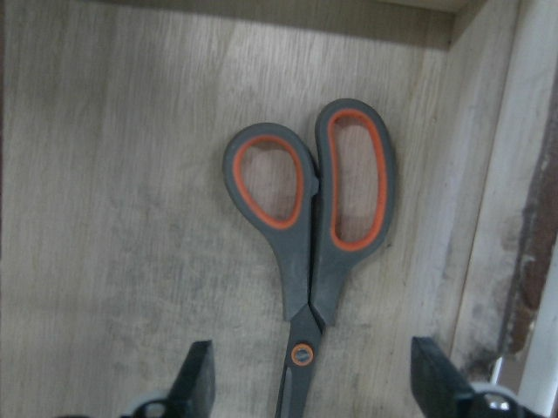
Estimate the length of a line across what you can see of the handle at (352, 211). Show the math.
Real size ≈ 3.4 cm
Endpoints: (320, 211), (392, 213)
Apparent size = √((392 - 320)² + (213 - 211)²) = 72 px
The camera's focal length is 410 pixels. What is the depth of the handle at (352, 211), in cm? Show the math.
Distance = focal length × real size / apparent size = 410 × 3.4 / 72 = 19.4 cm
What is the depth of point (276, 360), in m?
0.202
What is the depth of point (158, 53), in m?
0.183
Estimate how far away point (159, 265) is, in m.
0.195
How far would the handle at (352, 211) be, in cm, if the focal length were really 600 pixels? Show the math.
Distance = focal length × real size / apparent size = 600 × 3.4 / 72 = 28.3 cm
